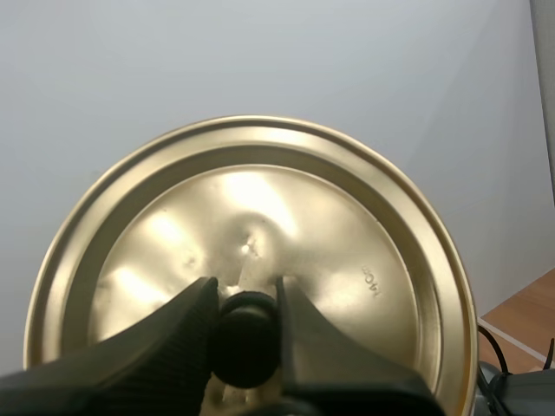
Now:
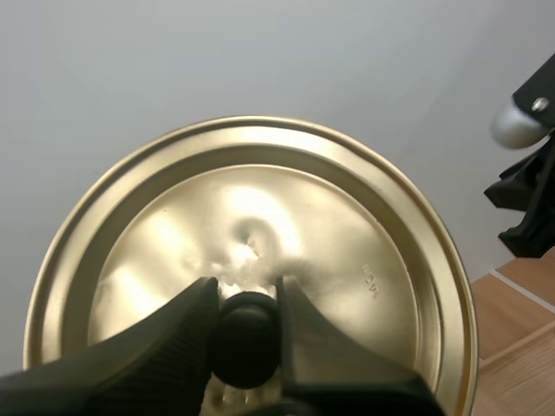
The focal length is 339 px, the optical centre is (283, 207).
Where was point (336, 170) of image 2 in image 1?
moved
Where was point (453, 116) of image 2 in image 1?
[422, 180]
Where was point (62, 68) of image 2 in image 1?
[86, 159]
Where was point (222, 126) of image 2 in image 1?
moved
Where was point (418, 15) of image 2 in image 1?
[383, 101]
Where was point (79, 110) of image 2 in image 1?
hidden
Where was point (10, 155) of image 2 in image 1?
[37, 232]
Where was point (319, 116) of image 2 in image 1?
hidden
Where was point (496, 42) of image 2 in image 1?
[452, 118]
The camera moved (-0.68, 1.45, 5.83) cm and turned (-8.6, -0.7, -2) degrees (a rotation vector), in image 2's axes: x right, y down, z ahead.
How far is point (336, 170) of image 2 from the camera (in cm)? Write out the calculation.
Match in image 1: it moved, so can't triangulate
Depth by eye ≈ 13.9 cm
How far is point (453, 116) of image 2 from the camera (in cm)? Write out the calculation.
Match in image 1: (422, 180)
Lens distortion: small
With the camera's turn undone = (422, 180) rotated by (8.6, 0.7, 2) degrees = (432, 133)
Parallax in x = 432 - 453 = -21 px
Pixels from centre = 432 - 283 = 149 px
Depth = (focal length * move right - pixels from centre * move ahead) / parallax = (339 * (-0.68) - 149 * 5.83) / (-21) = (-230.52 - 868.67) / (-21) = -1099.19 / (-21) = 52.3 cm
